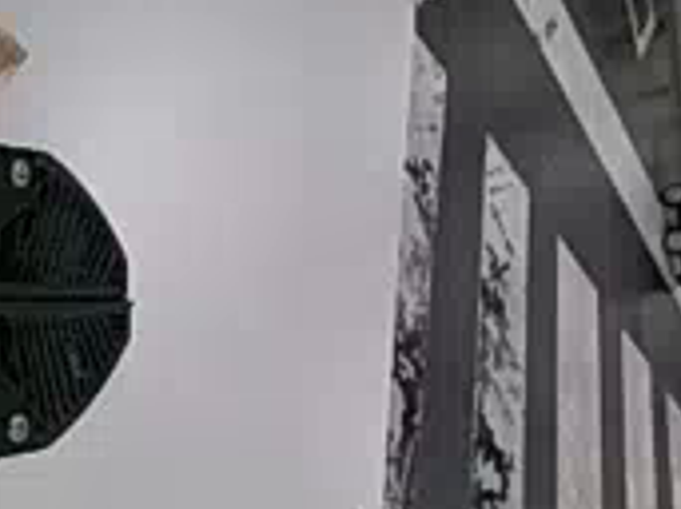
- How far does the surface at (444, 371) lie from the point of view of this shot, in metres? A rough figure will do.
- It's 2.42 metres away.
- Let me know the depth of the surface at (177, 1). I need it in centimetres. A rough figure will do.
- About 48 centimetres from the camera.
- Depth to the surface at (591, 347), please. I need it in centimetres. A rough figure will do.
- Roughly 372 centimetres.
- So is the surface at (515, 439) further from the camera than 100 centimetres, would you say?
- yes
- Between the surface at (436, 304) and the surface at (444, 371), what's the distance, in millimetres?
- ~195 millimetres
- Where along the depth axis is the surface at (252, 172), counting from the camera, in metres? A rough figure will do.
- Approximately 0.51 metres.
